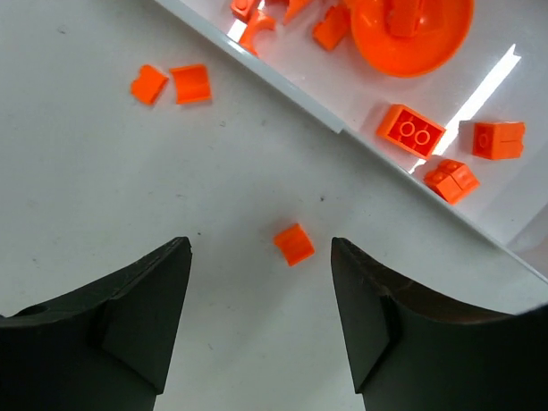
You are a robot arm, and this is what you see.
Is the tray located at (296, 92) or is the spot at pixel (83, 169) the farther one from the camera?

spot at pixel (83, 169)

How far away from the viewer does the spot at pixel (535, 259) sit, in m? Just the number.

0.186

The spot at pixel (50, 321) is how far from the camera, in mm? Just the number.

62

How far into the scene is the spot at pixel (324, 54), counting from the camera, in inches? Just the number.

6.2

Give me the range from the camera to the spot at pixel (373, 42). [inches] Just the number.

5.5

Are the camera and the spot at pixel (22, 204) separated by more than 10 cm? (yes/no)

Yes

